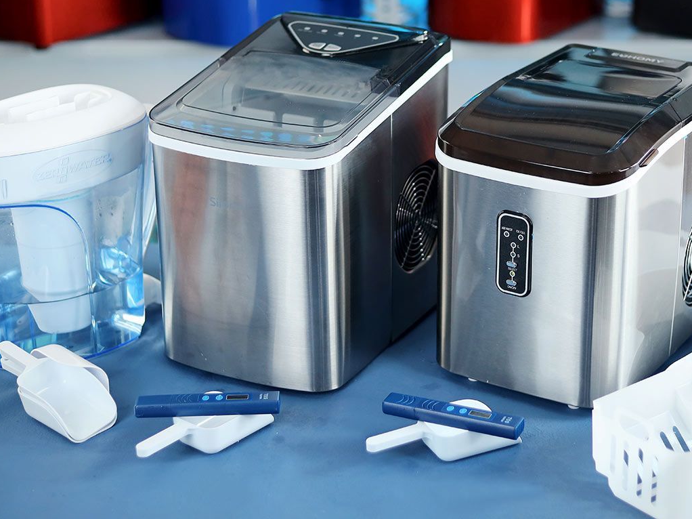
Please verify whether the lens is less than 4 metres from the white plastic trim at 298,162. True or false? True
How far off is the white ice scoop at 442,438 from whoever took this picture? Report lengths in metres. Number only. 1.88
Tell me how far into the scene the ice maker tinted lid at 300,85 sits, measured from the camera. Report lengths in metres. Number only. 2.01
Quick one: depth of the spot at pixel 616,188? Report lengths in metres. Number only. 1.84
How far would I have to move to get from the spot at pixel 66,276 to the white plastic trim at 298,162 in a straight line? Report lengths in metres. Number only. 0.33
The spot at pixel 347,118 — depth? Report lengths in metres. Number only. 1.92
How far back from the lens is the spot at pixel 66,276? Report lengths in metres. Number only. 2.02
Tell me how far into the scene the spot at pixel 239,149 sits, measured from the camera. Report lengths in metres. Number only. 1.90
